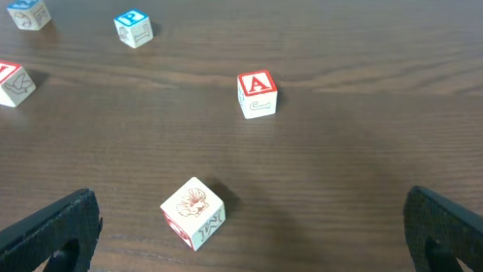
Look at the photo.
To aim the arm at the block at pixel (195, 214), jog it 34mm to the left and 80mm down.
The straight-line distance between the gripper tips and the cube at pixel (256, 90) is 188mm.
In the gripper's forward direction, the gap from the tips to the block at pixel (195, 214) measures 79mm.
